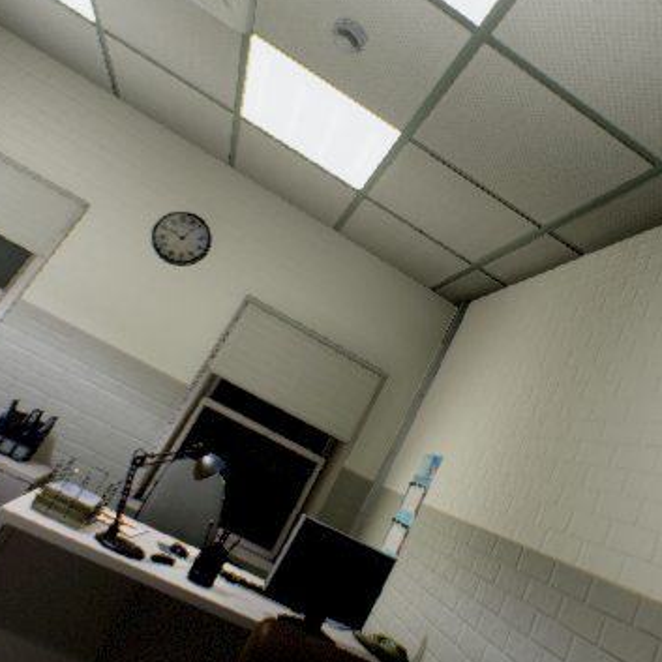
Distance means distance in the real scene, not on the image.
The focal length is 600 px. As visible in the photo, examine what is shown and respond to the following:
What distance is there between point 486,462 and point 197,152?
3.45 meters

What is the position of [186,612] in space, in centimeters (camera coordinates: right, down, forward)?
(-55, 113, 265)

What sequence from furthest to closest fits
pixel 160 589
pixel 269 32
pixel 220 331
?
pixel 220 331 > pixel 269 32 > pixel 160 589

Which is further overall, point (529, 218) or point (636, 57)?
point (529, 218)

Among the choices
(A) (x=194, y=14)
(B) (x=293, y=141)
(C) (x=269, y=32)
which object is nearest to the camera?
(C) (x=269, y=32)

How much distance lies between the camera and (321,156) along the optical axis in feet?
13.4

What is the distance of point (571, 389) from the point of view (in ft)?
9.33

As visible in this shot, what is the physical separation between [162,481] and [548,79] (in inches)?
126

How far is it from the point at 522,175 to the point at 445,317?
2.42 meters

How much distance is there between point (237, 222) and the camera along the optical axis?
5.10 metres

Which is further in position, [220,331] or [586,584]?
[220,331]

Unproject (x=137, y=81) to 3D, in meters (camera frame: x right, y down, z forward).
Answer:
(-1.37, -1.83, 4.52)

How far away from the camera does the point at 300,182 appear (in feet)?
15.3

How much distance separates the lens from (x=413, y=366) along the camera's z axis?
17.2 feet

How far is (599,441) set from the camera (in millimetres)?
2431

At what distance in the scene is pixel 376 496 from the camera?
15.5 feet

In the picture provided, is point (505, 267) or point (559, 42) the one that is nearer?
point (559, 42)

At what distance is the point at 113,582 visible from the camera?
2.58m

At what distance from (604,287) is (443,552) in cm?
166

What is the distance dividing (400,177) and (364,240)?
1.34 meters

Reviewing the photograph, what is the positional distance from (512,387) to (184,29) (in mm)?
2829

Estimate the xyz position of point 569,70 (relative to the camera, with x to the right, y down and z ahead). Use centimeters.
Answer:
(96, -106, 224)

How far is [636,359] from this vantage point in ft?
8.06
